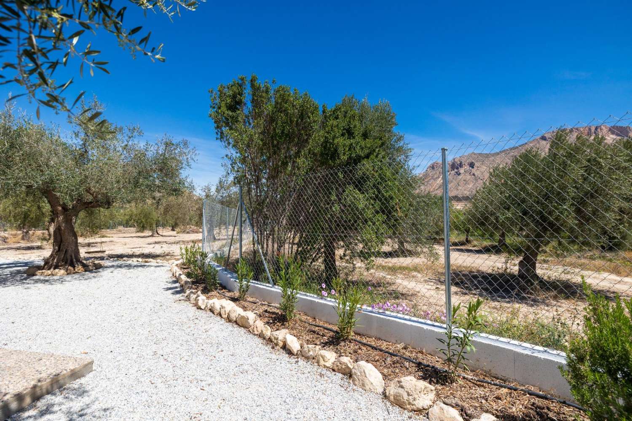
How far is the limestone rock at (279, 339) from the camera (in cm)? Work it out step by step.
Edges: (270, 333), (288, 333)
Real size ≈ 22.2 cm
Size in the image = 288 - 270 = 18 px
Focal length ≈ 320 px
Distance = focal length · real size / size in the image = 320 · 22.2 / 18 = 394.7 cm
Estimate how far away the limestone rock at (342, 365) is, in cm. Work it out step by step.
Edges: (333, 362), (352, 368)
Real size ≈ 20.2 cm
Size in the image = √((352 - 333)² + (368 - 362)²) = 20 px
Distance = focal length · real size / size in the image = 320 · 20.2 / 20 = 323.2 cm
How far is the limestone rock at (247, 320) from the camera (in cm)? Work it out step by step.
Edges: (250, 311), (241, 327)
Real size ≈ 27.0 cm
Size in the image = √((250 - 241)² + (327 - 311)²) = 18 px
Distance = focal length · real size / size in the image = 320 · 27.0 / 18 = 480.0 cm
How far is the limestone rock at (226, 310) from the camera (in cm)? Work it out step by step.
Edges: (226, 299), (226, 318)
Real size ≈ 31.6 cm
Size in the image = 318 - 299 = 19 px
Distance = focal length · real size / size in the image = 320 · 31.6 / 19 = 532.2 cm
